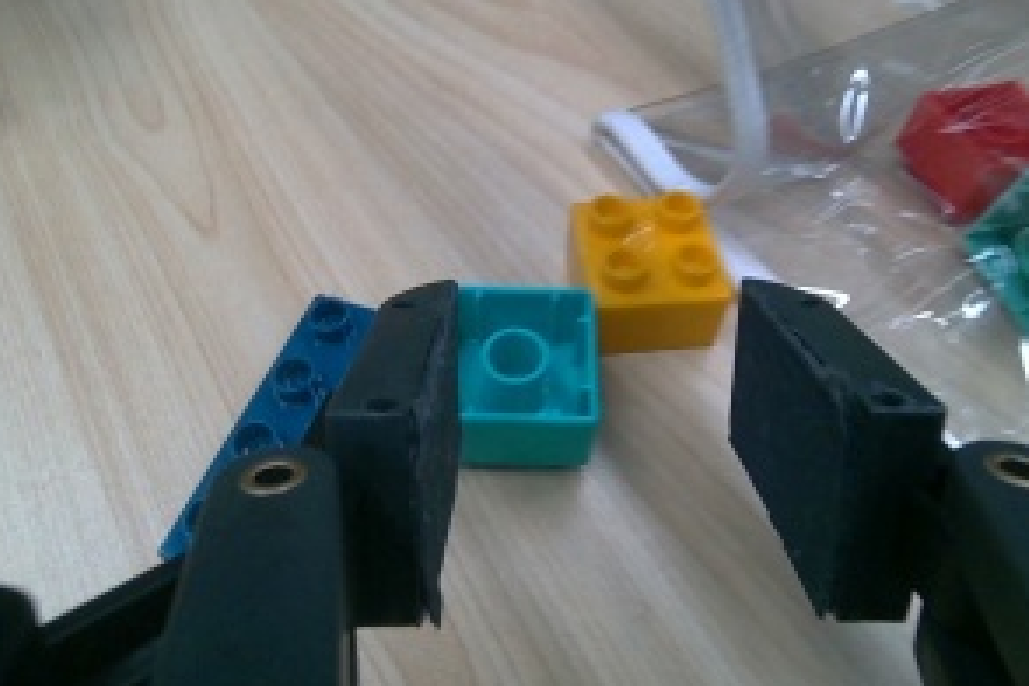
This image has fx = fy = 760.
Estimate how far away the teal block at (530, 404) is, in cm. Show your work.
Real size ≈ 3.7 cm
Edge pixels: (530, 288), (530, 467)
Size in the image = 467 − 288 = 179 px
Depth = focal length × real size ÷ size in the image = 760 × 3.7 ÷ 179 = 15.7 cm
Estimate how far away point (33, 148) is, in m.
0.214
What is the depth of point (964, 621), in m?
0.066
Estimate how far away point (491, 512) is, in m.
0.154
